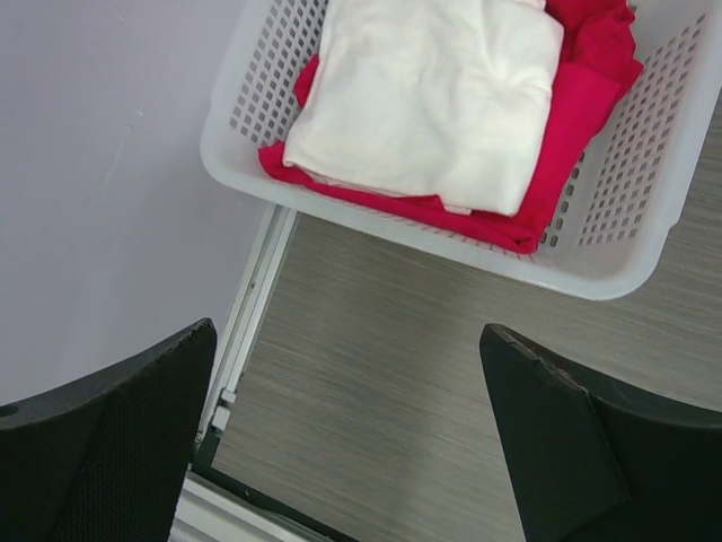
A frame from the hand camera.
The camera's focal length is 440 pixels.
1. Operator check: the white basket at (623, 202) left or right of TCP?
Right
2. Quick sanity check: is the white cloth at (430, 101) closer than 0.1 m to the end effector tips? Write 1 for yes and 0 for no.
0
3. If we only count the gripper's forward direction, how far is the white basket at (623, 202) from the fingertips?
0.159 m
